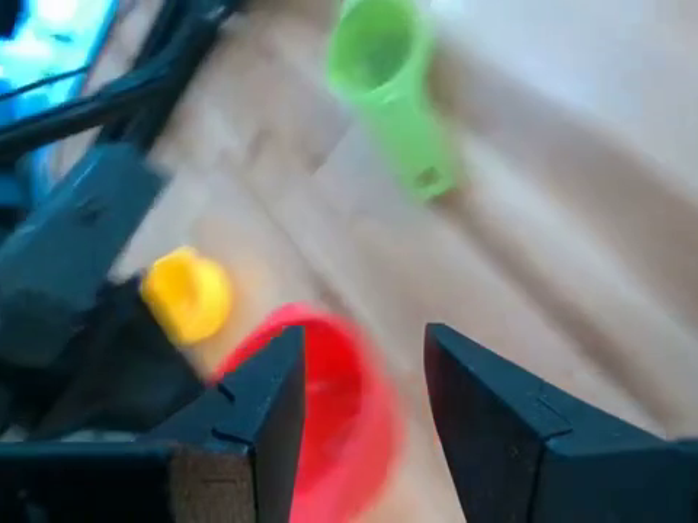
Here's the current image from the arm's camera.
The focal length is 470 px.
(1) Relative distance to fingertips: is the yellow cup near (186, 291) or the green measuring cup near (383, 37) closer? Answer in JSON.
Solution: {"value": "green measuring cup"}
